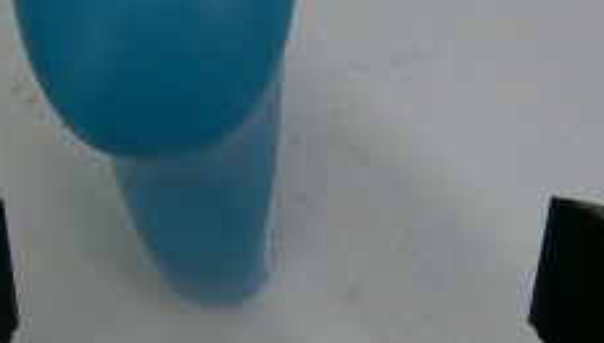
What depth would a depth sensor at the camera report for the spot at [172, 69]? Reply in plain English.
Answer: About 8.9 cm from the camera.
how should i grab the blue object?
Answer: grip its narrower part gently
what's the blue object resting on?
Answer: a scuffed white surface
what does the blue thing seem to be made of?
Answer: it looks like smooth plastic.
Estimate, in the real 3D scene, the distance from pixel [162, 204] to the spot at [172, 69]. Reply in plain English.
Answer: approx 5.3 cm
